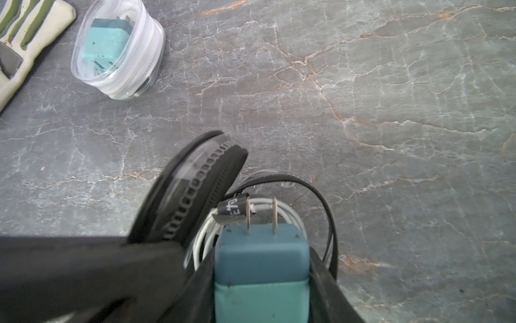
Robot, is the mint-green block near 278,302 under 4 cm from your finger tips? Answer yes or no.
Yes
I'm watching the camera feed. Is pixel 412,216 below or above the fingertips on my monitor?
Above
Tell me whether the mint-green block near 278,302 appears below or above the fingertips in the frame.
Below
